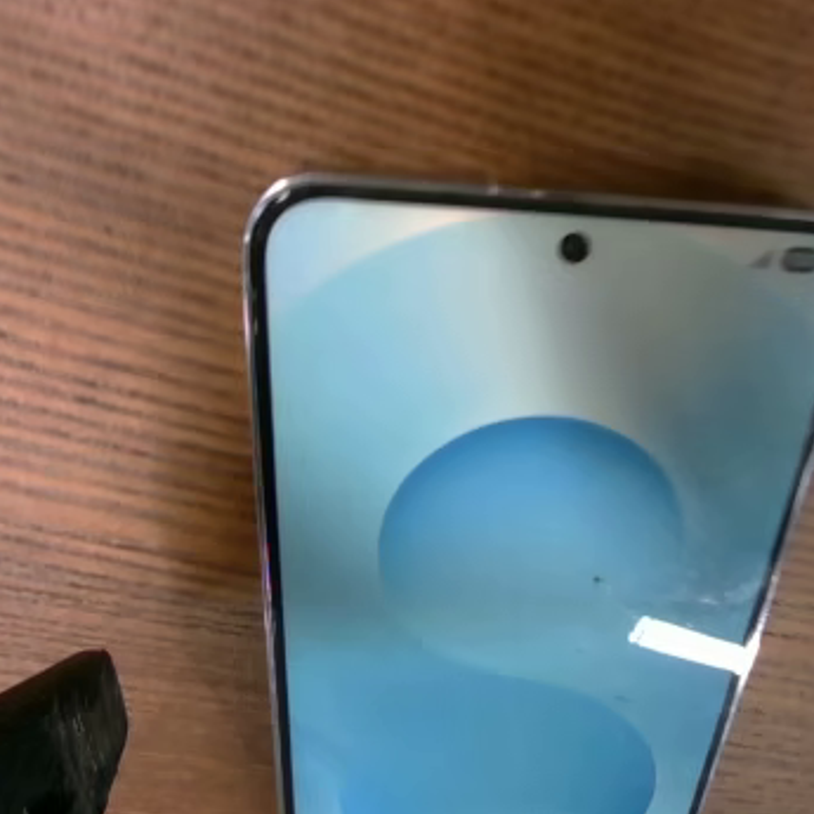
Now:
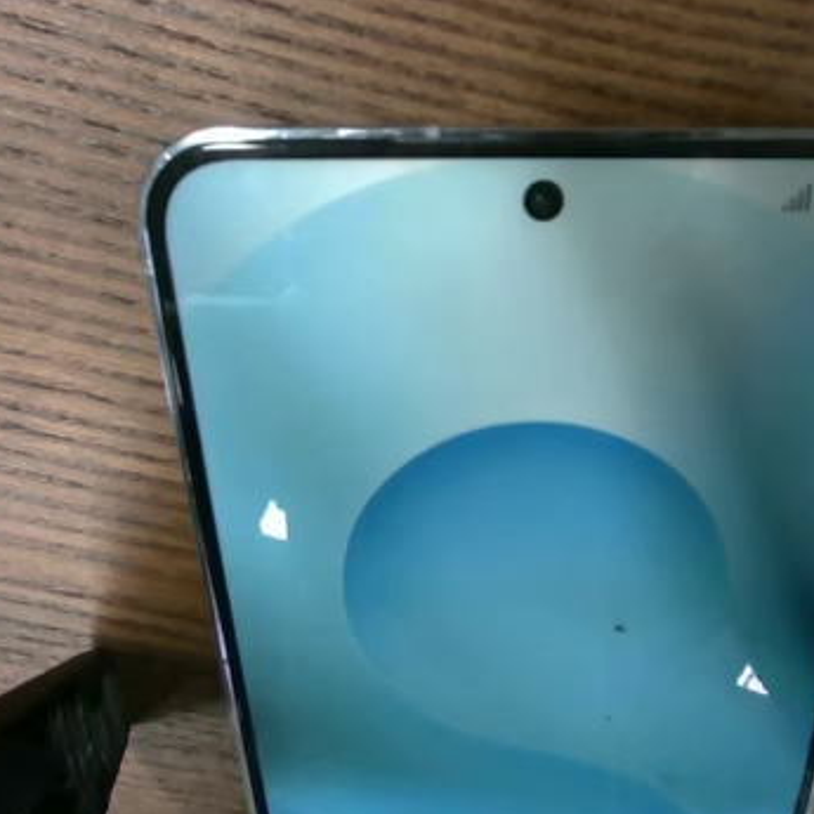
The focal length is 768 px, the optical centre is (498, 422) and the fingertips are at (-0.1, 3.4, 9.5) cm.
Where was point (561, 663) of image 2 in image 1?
[545, 607]
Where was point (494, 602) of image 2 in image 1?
[497, 558]
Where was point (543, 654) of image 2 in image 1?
[532, 600]
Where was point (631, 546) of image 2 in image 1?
[608, 514]
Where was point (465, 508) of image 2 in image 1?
[483, 481]
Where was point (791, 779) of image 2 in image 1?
[716, 700]
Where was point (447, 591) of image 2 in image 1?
[460, 548]
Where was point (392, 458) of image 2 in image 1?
[429, 443]
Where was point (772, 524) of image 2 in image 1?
[717, 502]
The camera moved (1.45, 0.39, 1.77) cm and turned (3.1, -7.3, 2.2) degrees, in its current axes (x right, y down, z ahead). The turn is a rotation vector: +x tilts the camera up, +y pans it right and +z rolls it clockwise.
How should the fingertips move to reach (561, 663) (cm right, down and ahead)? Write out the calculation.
Same point in image 1: (545, 607)
Lens distortion: small
With the camera's turn undone = (545, 607) rotated by (-3.1, 7.3, -2.2) degrees = (654, 651)
Shift in x = 654 − 561 = 93 px
Pixels from centre = 654 − 498 = 156 px
Depth = (focal length × move right − pixels from centre × move ahead) / shift = (768 × 1.45 − 156 × 1.77) / 93 = (1113.6 − 276.12) / 93 = 837.48 / 93 = 9.0 cm
Right of the camera = (x − centre x) × depth / focal length = (561 − 498) × 9.0 / 768 = 0.7 cm
Down from the camera = (y − centre y) × depth / focal length = (663 − 422) × 9.0 / 768 = 2.8 cm
From the fingertips = (right, down, depth) − fingertips = (0.7, 2.8, 9.0) − (-0.1, 3.4, 9.5) = (0.8, -0.6, -0.5) cm
Would closing now pinch that exact spot? yes
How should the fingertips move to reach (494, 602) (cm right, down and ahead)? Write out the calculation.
Same point in image 1: (497, 558)
Lens distortion: small
With the camera's turn undone = (497, 558) rotated by (-3.1, 7.3, -2.2) degrees = (602, 601)
Shift in x = 602 − 494 = 108 px
Pixels from centre = 602 − 498 = 104 px
Depth = (focal length × move right − pixels from centre × move ahead) / shift = (768 × 1.45 − 104 × 1.77) / 108 = (1113.6 − 184.08) / 108 = 929.52 / 108 = 8.6 cm
Right of the camera = (x − centre x) × depth / focal length = (494 − 498) × 8.6 / 768 = 0.0 cm
Down from the camera = (y − centre y) × depth / focal length = (602 − 422) × 8.6 / 768 = 2.0 cm
From the fingertips = (right, down, depth) − fingertips = (0.0, 2.0, 8.6) − (-0.1, 3.4, 9.5) = (0.1, -1.4, -0.9) cm
Would closing now pinch that exact spot? maybe
